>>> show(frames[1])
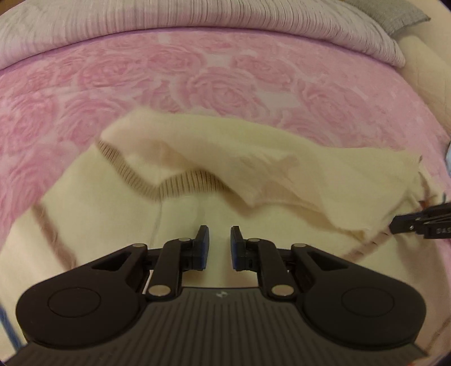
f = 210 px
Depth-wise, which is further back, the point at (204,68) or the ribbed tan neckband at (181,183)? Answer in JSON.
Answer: {"answer": "point at (204,68)"}
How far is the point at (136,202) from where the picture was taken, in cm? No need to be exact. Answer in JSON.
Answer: {"answer_cm": 16}
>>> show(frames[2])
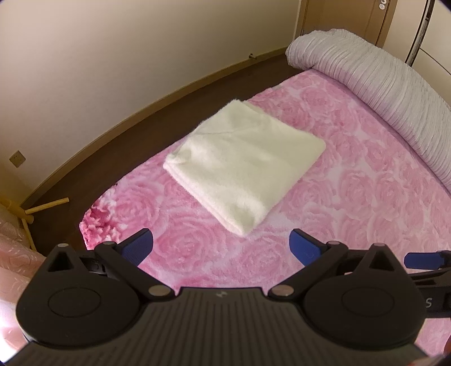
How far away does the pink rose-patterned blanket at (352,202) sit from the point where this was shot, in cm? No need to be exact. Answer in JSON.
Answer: {"answer_cm": 43}
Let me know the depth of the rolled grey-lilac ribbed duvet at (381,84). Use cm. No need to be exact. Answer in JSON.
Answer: {"answer_cm": 53}
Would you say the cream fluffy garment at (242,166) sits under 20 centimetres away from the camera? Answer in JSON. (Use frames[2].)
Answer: {"answer": false}
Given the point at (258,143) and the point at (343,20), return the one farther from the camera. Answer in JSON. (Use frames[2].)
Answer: {"answer": "point at (343,20)"}
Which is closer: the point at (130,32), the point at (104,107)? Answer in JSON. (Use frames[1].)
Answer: {"answer": "point at (104,107)"}
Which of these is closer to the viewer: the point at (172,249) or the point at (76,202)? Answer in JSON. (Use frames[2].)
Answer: {"answer": "point at (172,249)"}
